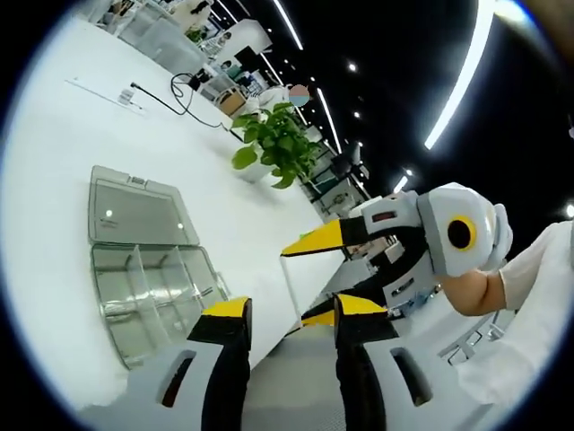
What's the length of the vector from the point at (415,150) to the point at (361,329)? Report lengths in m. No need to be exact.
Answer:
Straight line: 4.27 m.
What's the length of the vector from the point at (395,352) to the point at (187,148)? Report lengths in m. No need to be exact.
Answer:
Straight line: 0.56 m.
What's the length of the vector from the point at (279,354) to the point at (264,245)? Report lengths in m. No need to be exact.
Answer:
Straight line: 0.30 m.
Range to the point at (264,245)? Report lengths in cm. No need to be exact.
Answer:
Maybe 51 cm.
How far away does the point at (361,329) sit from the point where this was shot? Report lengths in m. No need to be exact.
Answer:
The point at (361,329) sits about 0.07 m away.
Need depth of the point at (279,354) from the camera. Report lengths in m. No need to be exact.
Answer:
0.27 m, roughly.
